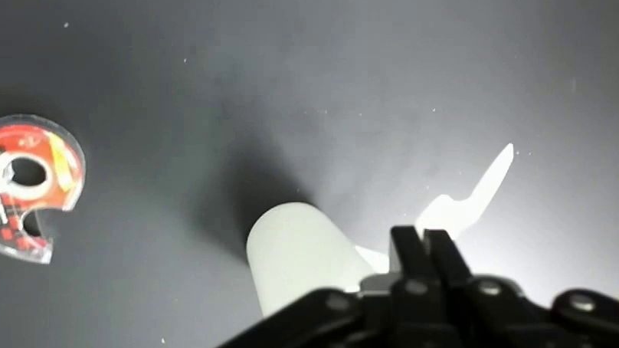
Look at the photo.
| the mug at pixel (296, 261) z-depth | 13.8 in |
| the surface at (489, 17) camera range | 16.3 in |
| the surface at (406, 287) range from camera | 5.0 in |
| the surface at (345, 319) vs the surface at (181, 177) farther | the surface at (181, 177) |
